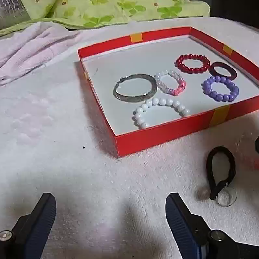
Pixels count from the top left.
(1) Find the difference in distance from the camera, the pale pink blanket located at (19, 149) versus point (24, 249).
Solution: 17.3 cm
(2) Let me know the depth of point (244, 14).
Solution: 82.9 cm
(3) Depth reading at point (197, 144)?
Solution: 21.4 cm
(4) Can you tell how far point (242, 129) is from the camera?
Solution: 22.0 cm
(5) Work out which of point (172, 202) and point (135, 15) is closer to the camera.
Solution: point (172, 202)
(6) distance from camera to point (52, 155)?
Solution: 22.4 cm
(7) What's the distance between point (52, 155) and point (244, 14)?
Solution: 116.8 cm
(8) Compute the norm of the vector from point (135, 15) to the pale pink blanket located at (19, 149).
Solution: 59.9 cm
